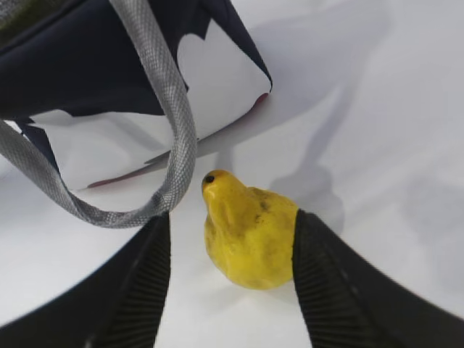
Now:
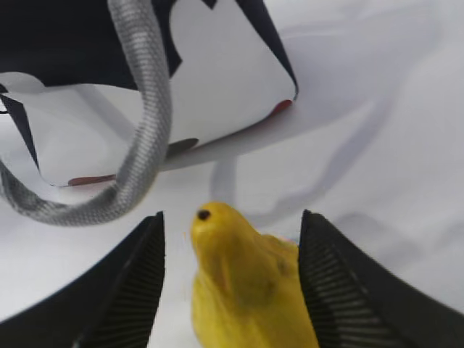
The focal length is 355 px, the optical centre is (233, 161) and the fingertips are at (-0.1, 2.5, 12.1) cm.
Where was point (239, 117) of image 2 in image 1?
[228, 115]
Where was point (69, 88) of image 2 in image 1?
[101, 118]
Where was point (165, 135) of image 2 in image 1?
[193, 153]
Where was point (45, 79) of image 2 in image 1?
[73, 111]
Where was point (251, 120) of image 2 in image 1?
[237, 115]
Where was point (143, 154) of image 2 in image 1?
[180, 170]
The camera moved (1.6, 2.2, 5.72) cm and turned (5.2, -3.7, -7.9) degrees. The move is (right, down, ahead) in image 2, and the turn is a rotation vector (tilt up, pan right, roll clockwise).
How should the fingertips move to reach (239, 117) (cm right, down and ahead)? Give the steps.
Match in image 1: (228, 115)
Lens distortion: small
Without the rotation = (228, 115) rotated by (-5.2, 3.7, 7.9) degrees = (255, 149)
Parallax in y = 149 - 117 = 32 px
Pixels from centre = 149 - 161 = -12 px
Depth = (focal length · move down - pixels from centre · move ahead) / parallax = (355 · 2.2 - (-12) · 5.72) / 32 = (781 - (-68.64)) / 32 = 849.64 / 32 = 26.6 cm
Right of the camera = (x - centre x) · depth / focal length = (239 - 233) · 26.6 / 355 = 0.4 cm
Down from the camera = (y - centre y) · depth / focal length = (117 - 161) · 26.6 / 355 = -3.3 cm
From the fingertips = (right, down, depth) - fingertips = (0.4, -3.3, 26.6) - (-0.1, 2.5, 12.1) = (0.5, -5.8, 14.5) cm
If I closed now, would that point be between the fingertips? no
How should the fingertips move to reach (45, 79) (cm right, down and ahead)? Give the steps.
Match in image 1: (73, 111)
Lens distortion: small
Without the rotation = (73, 111) rotated by (-5.2, 3.7, 7.9) degrees = (107, 125)
Parallax in x = 107 - 45 = 62 px
Pixels from centre = 107 - 233 = -126 px
Depth = (focal length · move right - pixels from centre · move ahead) / parallax = (355 · 1.6 - (-126) · 5.72) / 62 = (568 - (-720.72)) / 62 = 1288.72 / 62 = 20.8 cm
Right of the camera ≈ -10.9 cm
Down from the camera ≈ -4.7 cm
From the fingertips = (right, down, depth) - fingertips = (-10.9, -4.7, 20.8) - (-0.1, 2.5, 12.1) = (-10.8, -7.2, 8.7) cm
If I closed now, would that point be between the fingertips? no
